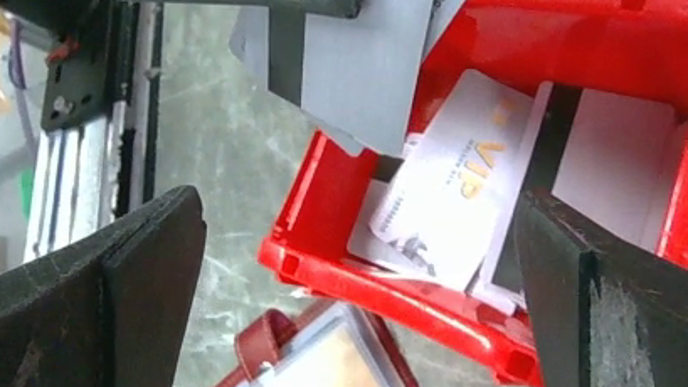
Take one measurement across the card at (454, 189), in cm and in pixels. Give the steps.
Physical span ~ 8.2 cm
Edge pixels: (415, 256), (514, 90)
Span in pixels = sqrt((514 - 415)**2 + (256 - 90)**2) = 193 px
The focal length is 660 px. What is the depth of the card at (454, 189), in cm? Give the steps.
Depth = focal length * physical span / span in pixels = 660 * 8.2 / 193 = 28.0 cm
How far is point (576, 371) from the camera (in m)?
0.105
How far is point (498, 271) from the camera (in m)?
0.258
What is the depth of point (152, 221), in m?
0.124
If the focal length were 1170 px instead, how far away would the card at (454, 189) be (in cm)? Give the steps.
Depth = focal length * physical span / span in pixels = 1170 * 8.2 / 193 = 49.7 cm
